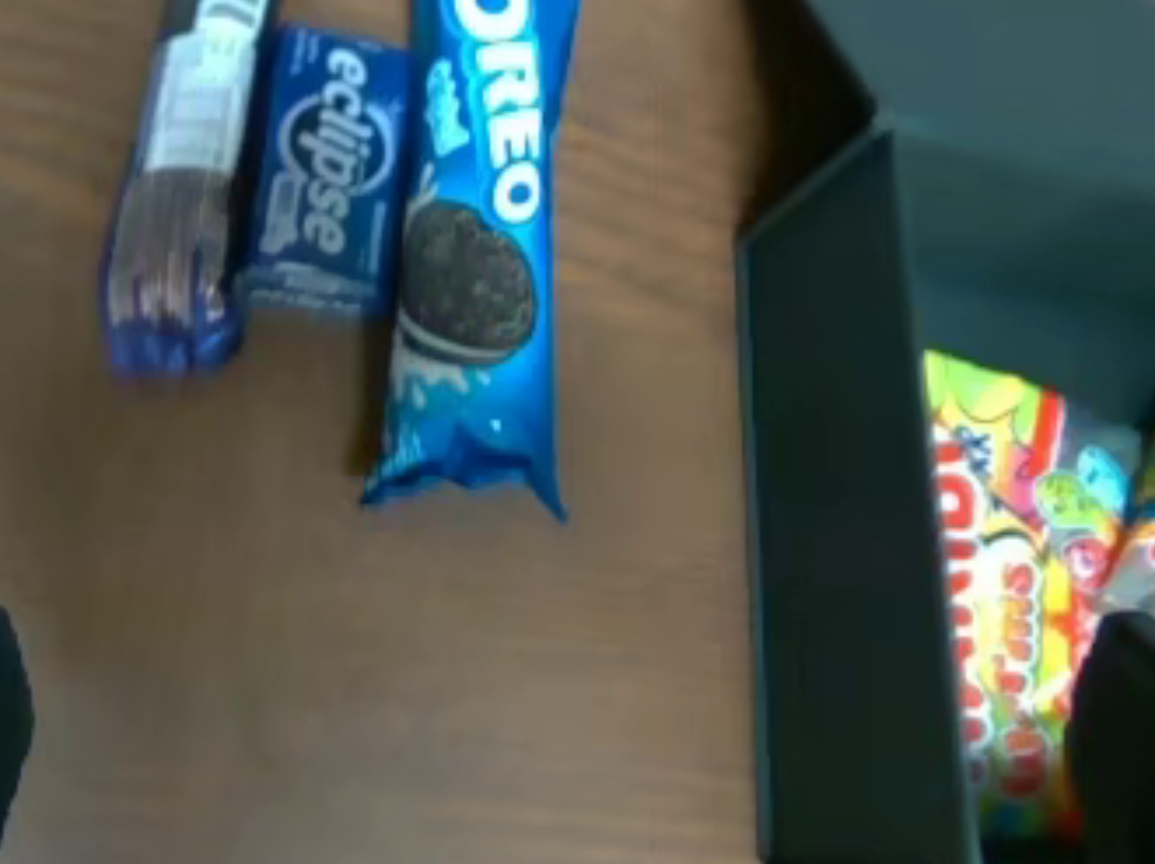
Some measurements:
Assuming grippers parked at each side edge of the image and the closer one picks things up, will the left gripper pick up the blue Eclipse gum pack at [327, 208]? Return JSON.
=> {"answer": "yes"}
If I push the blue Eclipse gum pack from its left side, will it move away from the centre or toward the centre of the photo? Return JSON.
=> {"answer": "toward the centre"}
